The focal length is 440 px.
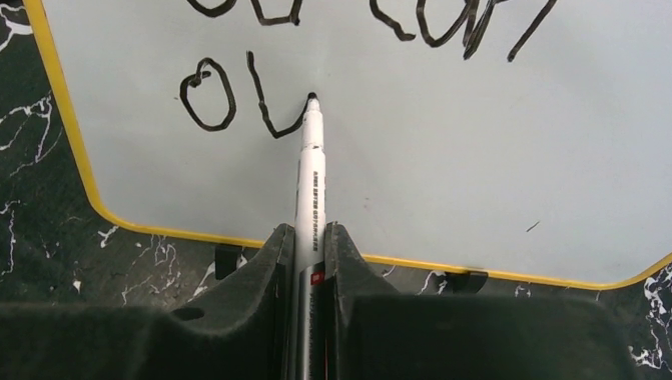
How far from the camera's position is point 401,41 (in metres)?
0.161

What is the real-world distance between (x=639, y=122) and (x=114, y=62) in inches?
8.79

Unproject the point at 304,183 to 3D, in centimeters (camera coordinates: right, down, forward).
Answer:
(-1.0, -0.2, 14.4)

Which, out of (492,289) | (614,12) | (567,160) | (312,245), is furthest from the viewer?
(492,289)

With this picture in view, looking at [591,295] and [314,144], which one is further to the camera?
[591,295]

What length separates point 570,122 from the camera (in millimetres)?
190

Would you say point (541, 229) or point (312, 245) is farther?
point (541, 229)

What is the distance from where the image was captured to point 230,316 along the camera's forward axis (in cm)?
7.4

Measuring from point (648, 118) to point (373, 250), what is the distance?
6.10 inches

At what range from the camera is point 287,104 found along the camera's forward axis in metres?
0.184

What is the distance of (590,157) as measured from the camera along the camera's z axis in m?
0.207

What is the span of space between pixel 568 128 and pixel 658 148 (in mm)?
49

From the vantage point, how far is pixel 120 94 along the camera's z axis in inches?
7.10

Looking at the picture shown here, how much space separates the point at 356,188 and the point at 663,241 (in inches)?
7.50

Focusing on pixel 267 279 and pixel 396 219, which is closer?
pixel 267 279

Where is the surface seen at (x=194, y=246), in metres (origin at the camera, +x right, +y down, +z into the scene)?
(-0.091, 0.037, 0.281)

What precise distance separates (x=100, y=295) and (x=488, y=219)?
23.8 cm

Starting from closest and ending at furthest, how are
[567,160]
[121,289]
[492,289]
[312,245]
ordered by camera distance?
[312,245] → [567,160] → [121,289] → [492,289]

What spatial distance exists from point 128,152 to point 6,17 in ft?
0.499

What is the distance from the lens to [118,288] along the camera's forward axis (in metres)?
0.271

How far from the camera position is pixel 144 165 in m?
0.212

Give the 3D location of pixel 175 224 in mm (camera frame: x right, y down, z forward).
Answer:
(-92, 20, 248)

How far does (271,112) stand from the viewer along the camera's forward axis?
187 millimetres
